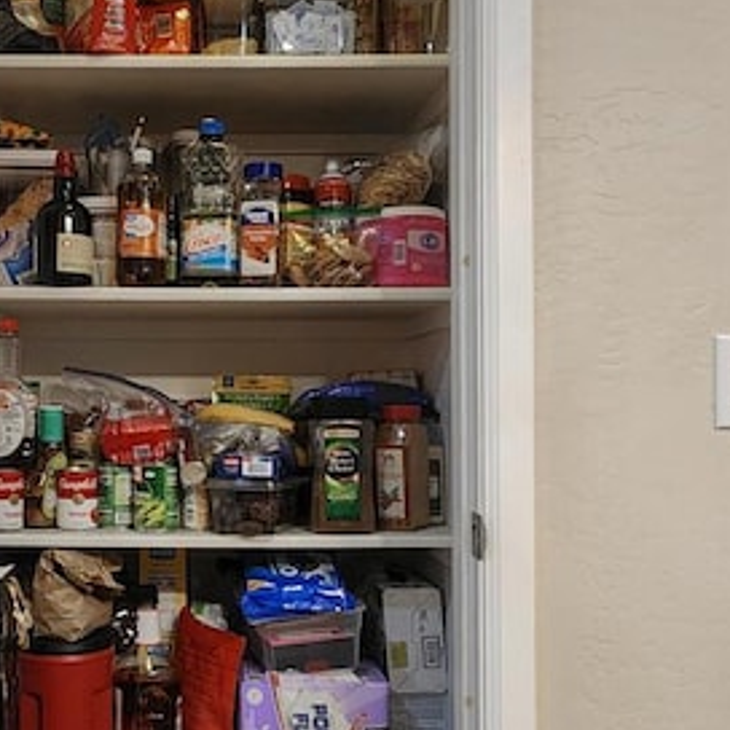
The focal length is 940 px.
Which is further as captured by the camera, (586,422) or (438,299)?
(438,299)

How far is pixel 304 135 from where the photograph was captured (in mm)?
1941

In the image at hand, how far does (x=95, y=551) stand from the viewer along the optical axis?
5.33 ft

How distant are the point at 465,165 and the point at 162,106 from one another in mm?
740

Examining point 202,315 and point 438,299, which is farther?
point 202,315

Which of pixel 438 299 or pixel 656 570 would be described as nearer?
pixel 656 570

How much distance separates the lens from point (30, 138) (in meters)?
1.64

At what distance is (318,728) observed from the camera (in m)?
1.53

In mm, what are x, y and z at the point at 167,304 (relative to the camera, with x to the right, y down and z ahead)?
(-356, -105, 1651)

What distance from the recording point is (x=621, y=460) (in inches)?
49.2

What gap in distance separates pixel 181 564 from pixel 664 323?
0.93 metres

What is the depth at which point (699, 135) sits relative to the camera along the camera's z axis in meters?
1.30

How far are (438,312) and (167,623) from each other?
730mm

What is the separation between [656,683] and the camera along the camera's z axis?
4.04ft

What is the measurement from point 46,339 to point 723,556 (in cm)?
124

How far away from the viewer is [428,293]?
1540 mm

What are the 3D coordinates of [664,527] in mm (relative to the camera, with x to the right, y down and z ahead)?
(363, 210, 1252)

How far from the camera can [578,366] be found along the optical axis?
1.25 m

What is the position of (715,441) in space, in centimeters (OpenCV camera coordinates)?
(42, 10, 127)

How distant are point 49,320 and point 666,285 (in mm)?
1105

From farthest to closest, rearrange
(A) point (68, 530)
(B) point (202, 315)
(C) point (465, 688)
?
(B) point (202, 315)
(A) point (68, 530)
(C) point (465, 688)

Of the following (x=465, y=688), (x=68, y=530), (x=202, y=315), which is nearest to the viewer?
(x=465, y=688)

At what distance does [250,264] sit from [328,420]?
0.30 metres
